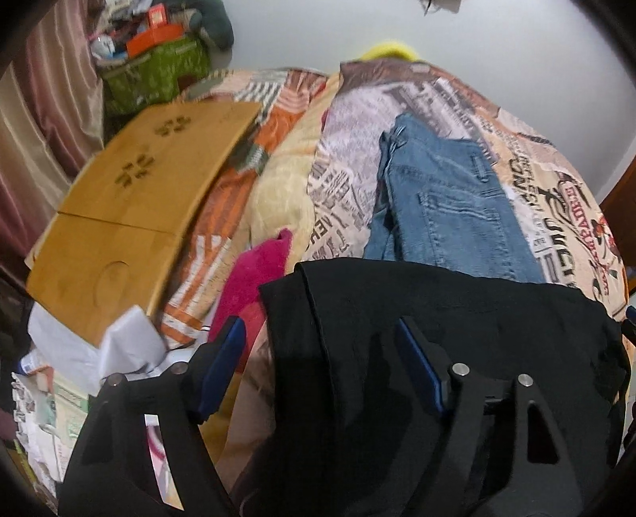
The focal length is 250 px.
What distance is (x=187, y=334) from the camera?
0.249 meters

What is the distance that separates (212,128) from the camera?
36.9 centimetres

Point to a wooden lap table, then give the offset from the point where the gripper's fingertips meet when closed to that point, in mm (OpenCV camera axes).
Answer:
(139, 199), offset (-258, -118, 144)

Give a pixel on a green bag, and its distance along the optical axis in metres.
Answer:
(159, 75), 0.671 metres

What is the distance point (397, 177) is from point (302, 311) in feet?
0.657

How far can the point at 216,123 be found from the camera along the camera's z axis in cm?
37.9

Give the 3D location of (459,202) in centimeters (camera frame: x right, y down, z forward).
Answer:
(17.4, -6.8, 26.4)

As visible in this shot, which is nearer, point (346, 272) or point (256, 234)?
point (346, 272)

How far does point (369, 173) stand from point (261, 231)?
161 millimetres

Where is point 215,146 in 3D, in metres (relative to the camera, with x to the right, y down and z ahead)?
(-0.168, -0.178, 0.342)

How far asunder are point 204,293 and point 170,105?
1.605 ft

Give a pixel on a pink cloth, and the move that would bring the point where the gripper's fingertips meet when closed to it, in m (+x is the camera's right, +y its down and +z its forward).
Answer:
[258,270], offset (-0.043, -0.025, 0.038)

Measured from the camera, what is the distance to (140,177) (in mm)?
296

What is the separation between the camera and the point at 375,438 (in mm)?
100

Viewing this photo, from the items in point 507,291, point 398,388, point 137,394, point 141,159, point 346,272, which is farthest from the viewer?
point 141,159

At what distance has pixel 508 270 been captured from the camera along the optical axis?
0.213 metres

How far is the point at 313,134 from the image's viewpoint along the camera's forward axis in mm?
353

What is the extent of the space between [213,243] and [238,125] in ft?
0.770

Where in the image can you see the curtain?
(44,99)

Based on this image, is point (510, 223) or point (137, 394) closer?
point (137, 394)

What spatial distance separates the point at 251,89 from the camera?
0.541m
